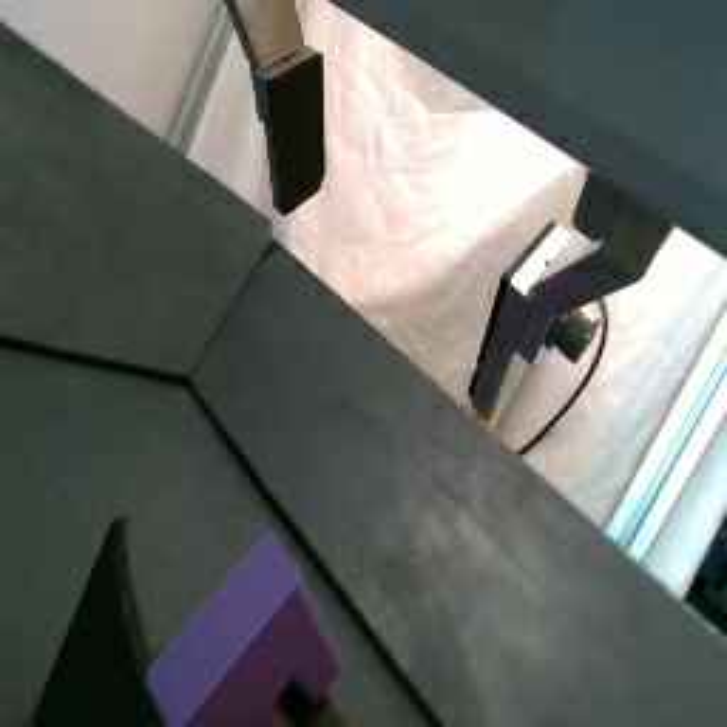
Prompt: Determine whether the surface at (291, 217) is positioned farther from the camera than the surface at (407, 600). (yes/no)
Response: Yes.

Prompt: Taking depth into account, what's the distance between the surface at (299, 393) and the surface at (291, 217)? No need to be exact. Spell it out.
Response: Thirty-three centimetres.

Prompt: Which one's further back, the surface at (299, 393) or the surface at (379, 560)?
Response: The surface at (299, 393).

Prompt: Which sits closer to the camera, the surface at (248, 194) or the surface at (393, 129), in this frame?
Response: The surface at (393, 129).

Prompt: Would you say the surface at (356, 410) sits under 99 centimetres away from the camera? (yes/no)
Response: Yes.

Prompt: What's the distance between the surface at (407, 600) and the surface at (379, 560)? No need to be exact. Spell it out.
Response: Three centimetres.

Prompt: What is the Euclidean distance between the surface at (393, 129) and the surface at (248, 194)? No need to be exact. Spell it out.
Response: Thirty centimetres.

